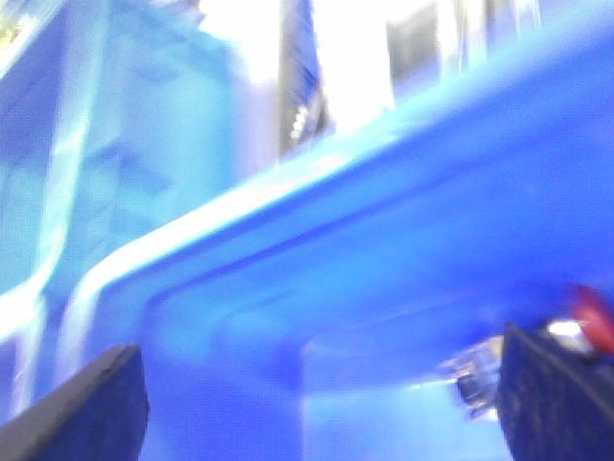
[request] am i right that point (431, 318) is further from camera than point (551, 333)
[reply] yes
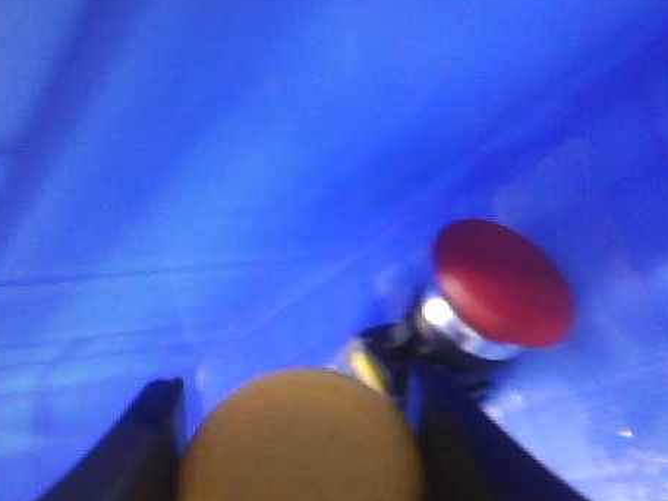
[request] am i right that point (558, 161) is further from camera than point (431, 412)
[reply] yes
